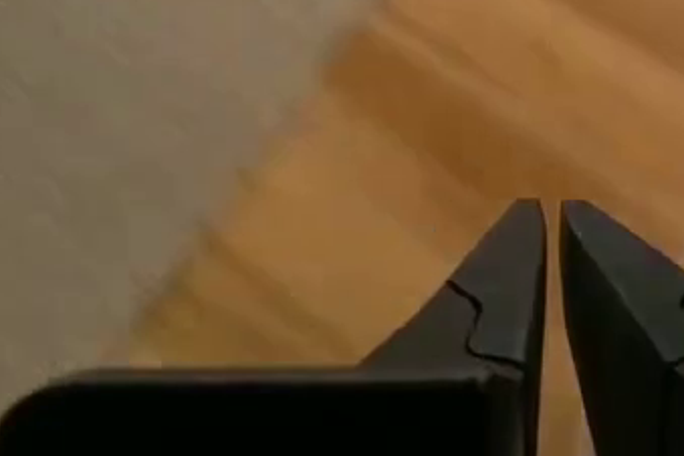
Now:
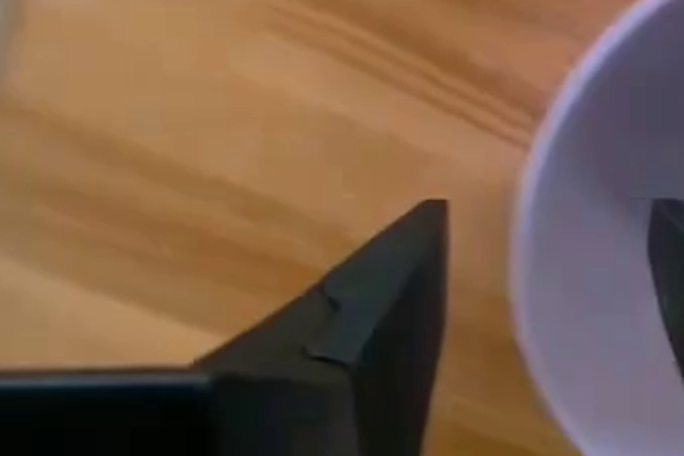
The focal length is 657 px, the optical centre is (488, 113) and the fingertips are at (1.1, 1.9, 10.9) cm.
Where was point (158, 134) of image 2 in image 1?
[317, 292]
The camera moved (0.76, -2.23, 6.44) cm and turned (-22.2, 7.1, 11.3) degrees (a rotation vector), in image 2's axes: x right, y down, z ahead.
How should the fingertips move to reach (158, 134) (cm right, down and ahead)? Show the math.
Same point in image 1: (317, 292)
Lens distortion: small
Corrected for the turn = (317, 292) rotated by (22.2, -7.1, -11.3) degrees = (249, 74)
Shift in x = 249 - 158 = 91 px
Pixels from centre = 249 - 488 = -239 px
Depth = (focal length * move right - pixels from centre * move ahead) / shift = (657 * 0.76 - (-239) * 6.44) / 91 = (499.32 - (-1539.16)) / 91 = 2038.48 / 91 = 22.4 cm
Right of the camera = (x - centre x) * depth / focal length = (158 - 488) * 22.4 / 657 = -11.3 cm
Down from the camera = (y - centre y) * depth / focal length = (134 - 113) * 22.4 / 657 = 0.7 cm
Offset = (right, down, depth) - fingertips = (-11.3, 0.7, 22.4) - (1.1, 1.9, 10.9) = (-12.4, -1.2, 11.5) cm
Would closing now pinch that exact spot? no
